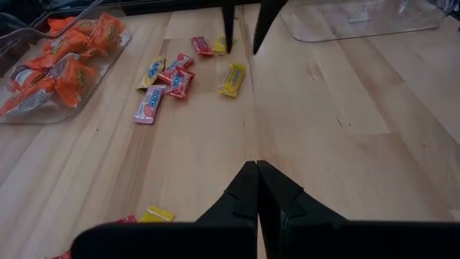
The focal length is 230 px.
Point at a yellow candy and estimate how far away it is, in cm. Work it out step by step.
Position in the image: (155, 215)
Opposite edges: (143, 214), (174, 214)
Span in the image = 174 - 143 = 31 px
Actual span ~ 2.6 cm
Depth = focal length * actual span / span in the image = 230 * 2.6 / 31 = 19.3 cm
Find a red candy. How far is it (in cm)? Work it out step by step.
Position in the image: (182, 75)
Opposite edges: (171, 80), (188, 86)
Span in the image = sqrt((188 - 171)**2 + (86 - 80)**2) = 18 px
Actual span ~ 2.2 cm
Depth = focal length * actual span / span in the image = 230 * 2.2 / 18 = 28.1 cm
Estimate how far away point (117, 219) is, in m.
0.193
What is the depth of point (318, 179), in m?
0.203
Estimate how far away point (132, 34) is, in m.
0.418
